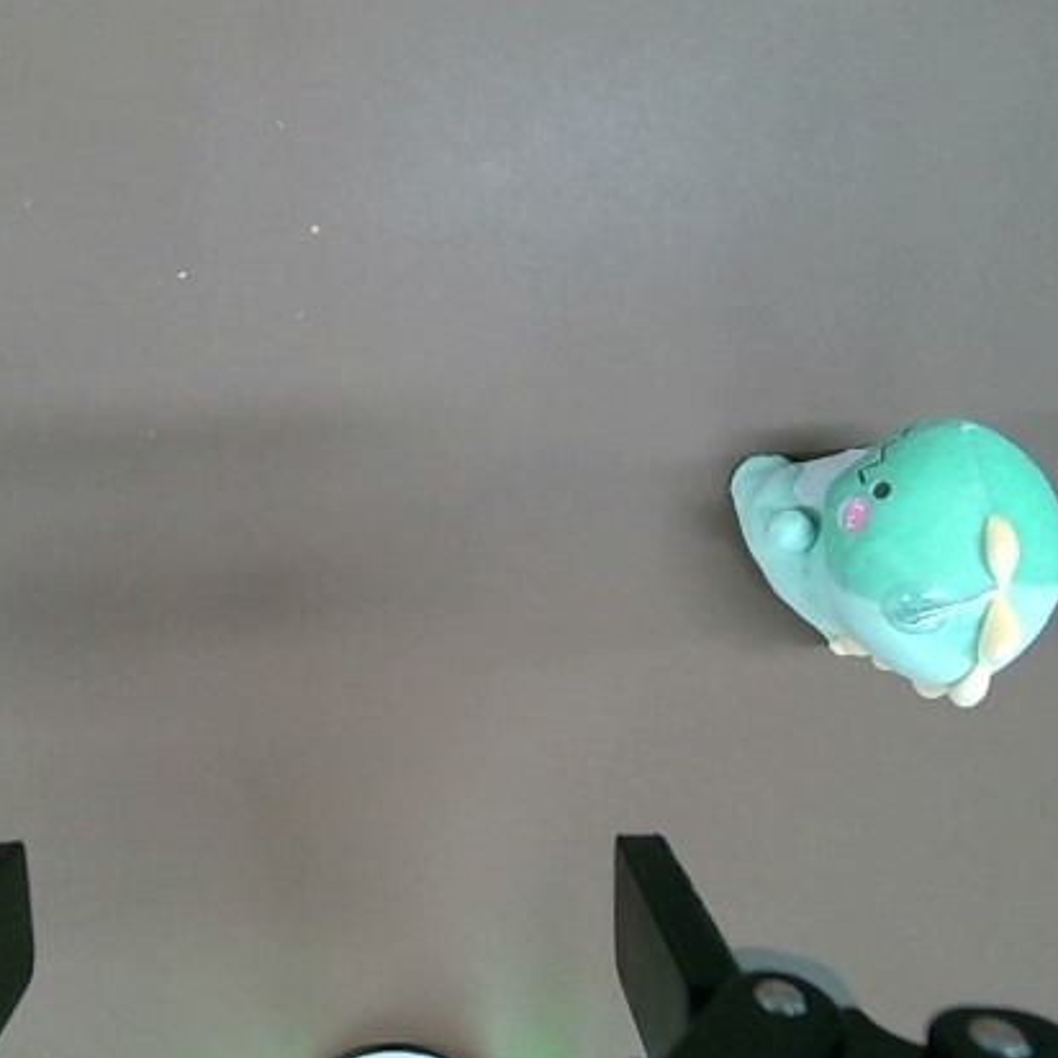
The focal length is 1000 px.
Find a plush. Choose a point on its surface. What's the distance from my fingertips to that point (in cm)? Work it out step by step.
Where the fingertips would meet: at (323, 856), depth ≈ 16.4 cm
Plush: at (915, 548), depth ≈ 43.9 cm
Ahead = object depth − fingertip depth = 43.9 − 16.4 = 27.5 cm
Right of the fingertips ≈ 24.4 cm
Down from the fingertips ≈ -3.6 cm
Straight-line distance = √(ahead² + right² + down²) = √(27.5² + 24.4² + (-3.6)²) = 36.9 cm
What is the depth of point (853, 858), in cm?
65.9
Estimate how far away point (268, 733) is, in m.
0.649
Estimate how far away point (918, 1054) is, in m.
0.101
